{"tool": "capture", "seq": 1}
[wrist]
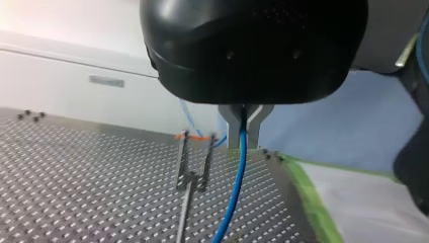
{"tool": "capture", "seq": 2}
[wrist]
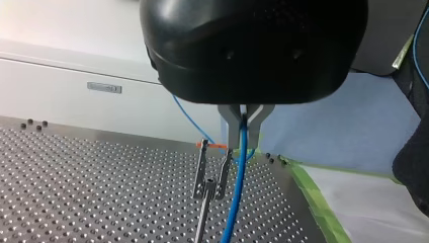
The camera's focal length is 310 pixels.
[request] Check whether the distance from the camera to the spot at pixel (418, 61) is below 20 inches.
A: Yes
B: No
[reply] B: No
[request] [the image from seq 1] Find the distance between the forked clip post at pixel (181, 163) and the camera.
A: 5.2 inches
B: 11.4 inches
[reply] B: 11.4 inches
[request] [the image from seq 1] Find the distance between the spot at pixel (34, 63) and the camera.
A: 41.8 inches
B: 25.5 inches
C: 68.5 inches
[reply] A: 41.8 inches
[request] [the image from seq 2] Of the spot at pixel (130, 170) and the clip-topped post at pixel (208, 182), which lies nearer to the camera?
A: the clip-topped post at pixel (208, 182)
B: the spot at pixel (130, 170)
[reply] A: the clip-topped post at pixel (208, 182)
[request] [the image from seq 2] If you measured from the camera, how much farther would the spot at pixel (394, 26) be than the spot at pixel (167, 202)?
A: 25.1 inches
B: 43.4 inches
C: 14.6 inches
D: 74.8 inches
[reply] A: 25.1 inches
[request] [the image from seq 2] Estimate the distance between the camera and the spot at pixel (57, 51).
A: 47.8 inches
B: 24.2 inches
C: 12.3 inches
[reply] A: 47.8 inches
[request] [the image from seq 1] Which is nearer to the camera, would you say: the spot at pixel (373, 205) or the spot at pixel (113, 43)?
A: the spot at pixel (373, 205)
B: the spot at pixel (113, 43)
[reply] A: the spot at pixel (373, 205)
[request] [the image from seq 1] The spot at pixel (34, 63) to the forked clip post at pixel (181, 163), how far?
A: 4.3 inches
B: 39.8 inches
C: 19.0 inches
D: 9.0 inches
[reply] B: 39.8 inches
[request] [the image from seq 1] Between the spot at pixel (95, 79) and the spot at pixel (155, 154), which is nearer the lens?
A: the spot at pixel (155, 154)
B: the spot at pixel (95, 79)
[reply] A: the spot at pixel (155, 154)
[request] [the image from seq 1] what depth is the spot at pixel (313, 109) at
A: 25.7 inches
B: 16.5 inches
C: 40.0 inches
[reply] C: 40.0 inches
